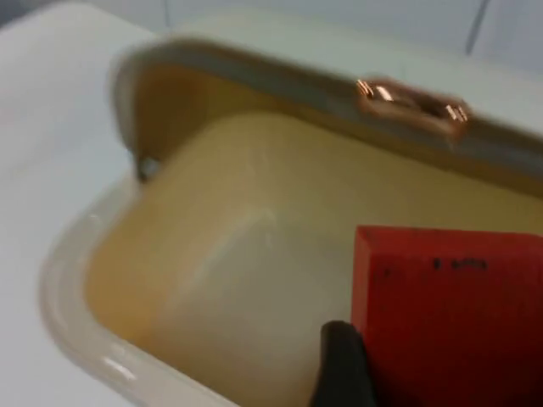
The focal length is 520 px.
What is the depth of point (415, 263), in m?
0.10
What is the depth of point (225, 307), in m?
0.44
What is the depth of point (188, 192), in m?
0.41
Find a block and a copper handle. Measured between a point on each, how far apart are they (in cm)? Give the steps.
Block: pixel (450, 315), depth ~ 10.3 cm
Copper handle: pixel (413, 101), depth ~ 22.5 cm
Difference across the image ~ 7.5 cm
Depth difference = 22.5 - 10.3 = 12.2 cm
Total distance = sqrt(difference across the image**2 + depth difference**2) = sqrt(7.5**2 + 12.2**2) = 14.3 cm
